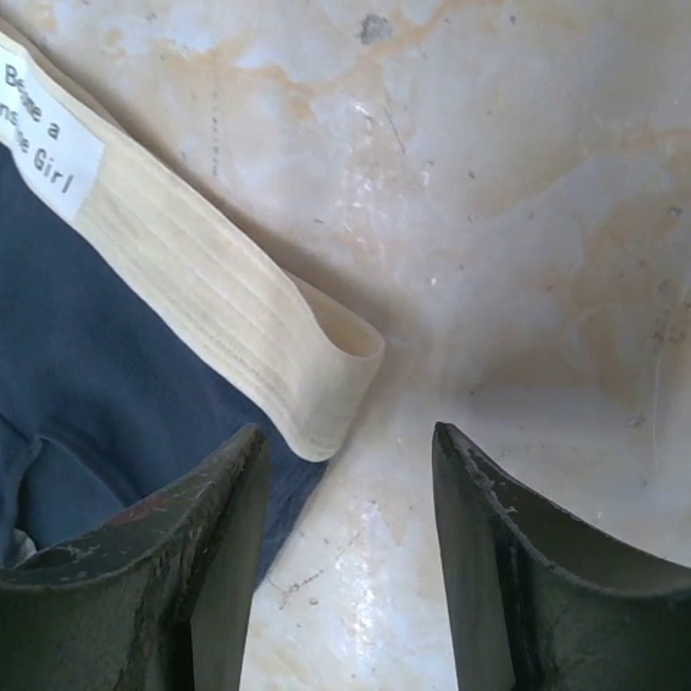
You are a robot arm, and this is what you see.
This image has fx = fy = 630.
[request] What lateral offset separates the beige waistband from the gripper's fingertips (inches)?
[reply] 0.8in to the left to line up with the beige waistband.
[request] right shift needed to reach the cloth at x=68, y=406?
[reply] no
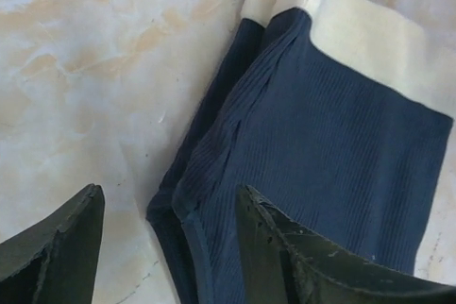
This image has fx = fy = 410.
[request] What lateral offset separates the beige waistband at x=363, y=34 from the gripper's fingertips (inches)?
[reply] 4.1in to the right to line up with the beige waistband at x=363, y=34.
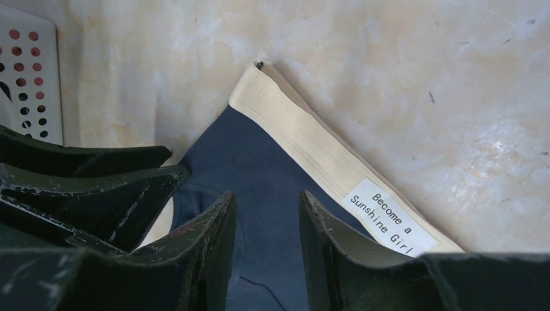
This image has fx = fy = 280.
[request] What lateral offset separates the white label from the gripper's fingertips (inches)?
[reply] 3.2in to the right to line up with the white label.
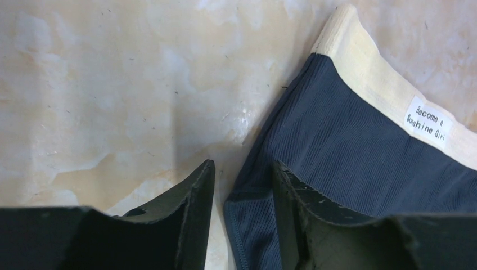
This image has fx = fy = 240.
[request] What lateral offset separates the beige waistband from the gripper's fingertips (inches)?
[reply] 2.8in to the right to line up with the beige waistband.
